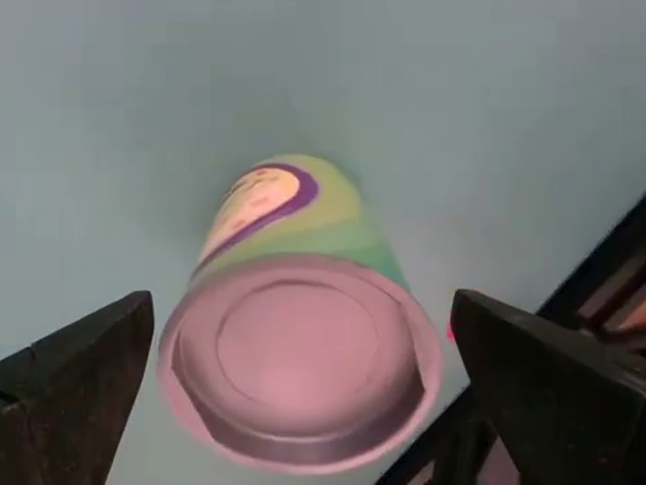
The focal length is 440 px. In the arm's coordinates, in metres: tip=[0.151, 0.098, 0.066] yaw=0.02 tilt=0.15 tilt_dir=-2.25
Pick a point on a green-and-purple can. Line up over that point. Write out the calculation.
Green-and-purple can: pixel (295, 342)
Spot straight below the gripper: (314, 315)
Error right in the picture ≈ -0.005 m
Error up in the picture ≈ -0.003 m
Picture right, in the arm's axes = (cos(yaw), sin(yaw)) = (cos(0.02), sin(0.02)) = (1.000, 0.020)
Picture up, in the arm's axes = (-sin(yaw), cos(yaw)) = (-0.020, 1.000)
Move = error right · picture right + error up · picture up = -0.005 · (1.000, 0.020) + (-0.003) · (-0.020, 1.000) = (-0.005, -0.003) m
Target = tip + move = (0.151, 0.098) + (-0.005, -0.003) = (0.146, 0.095) m
Length of the move = √((-0.005)² + (-0.003)²) = 0.006 m
Lined up before moving (within 0.02 m)? 0.006 < 0.02, so yes
